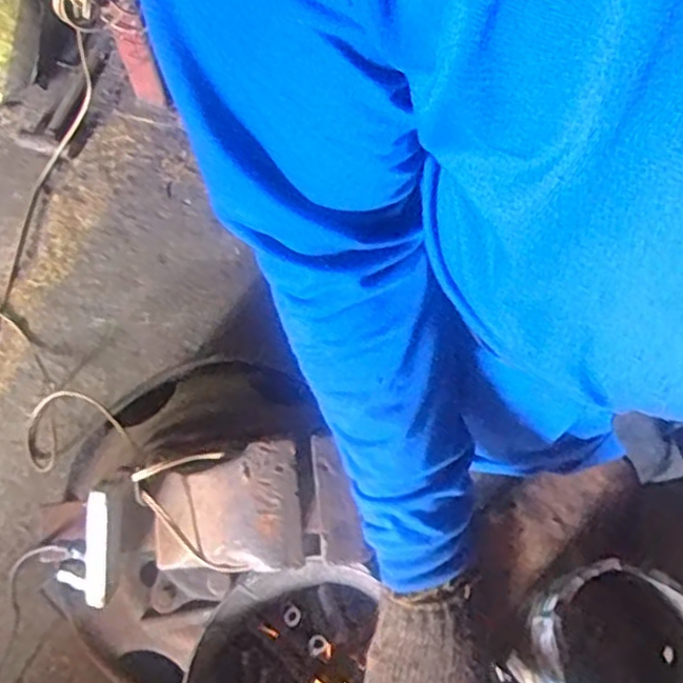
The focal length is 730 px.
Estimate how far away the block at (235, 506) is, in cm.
80.7
